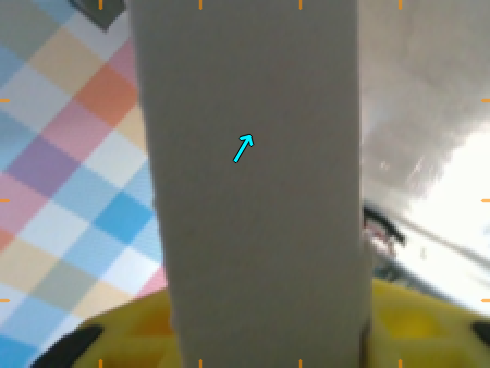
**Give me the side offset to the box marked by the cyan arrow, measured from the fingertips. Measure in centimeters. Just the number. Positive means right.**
-0.6

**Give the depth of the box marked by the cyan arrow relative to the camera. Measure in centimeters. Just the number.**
5.1

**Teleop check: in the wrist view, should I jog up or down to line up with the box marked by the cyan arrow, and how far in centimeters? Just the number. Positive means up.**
5.3

